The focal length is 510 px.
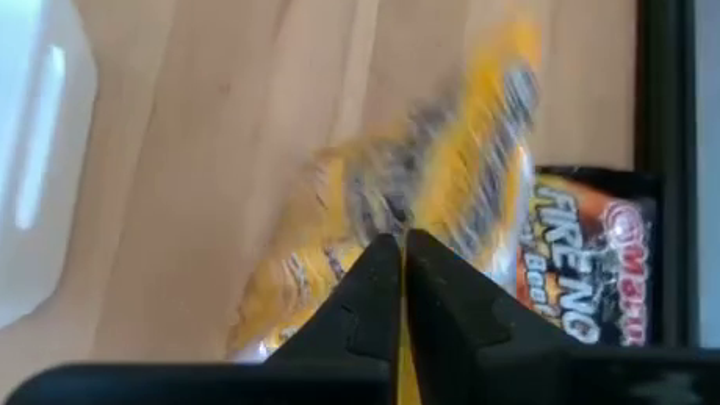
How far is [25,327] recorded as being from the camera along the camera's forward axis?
0.193 m

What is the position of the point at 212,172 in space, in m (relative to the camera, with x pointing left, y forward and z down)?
(0.065, 0.218, -0.013)

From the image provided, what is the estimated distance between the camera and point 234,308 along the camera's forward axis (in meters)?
0.212

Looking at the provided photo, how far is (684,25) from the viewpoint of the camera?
0.874 feet

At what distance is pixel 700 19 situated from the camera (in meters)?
0.270

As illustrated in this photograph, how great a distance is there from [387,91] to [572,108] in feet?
0.325

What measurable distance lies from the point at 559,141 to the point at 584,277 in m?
0.076

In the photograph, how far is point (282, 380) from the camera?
0.114ft

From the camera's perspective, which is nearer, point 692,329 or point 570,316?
point 570,316

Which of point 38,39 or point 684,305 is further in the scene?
point 684,305

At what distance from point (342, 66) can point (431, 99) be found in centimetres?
4.6

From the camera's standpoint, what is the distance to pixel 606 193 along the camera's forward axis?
23.3 centimetres

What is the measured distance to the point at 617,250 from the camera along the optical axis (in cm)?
22.5

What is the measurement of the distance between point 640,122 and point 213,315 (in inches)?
9.18

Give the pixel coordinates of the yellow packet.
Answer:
(443, 194)

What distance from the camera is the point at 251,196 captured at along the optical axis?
0.220 meters

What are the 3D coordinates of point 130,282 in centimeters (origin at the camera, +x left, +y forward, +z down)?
(9.4, 20.4, 3.2)

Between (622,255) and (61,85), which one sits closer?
(61,85)
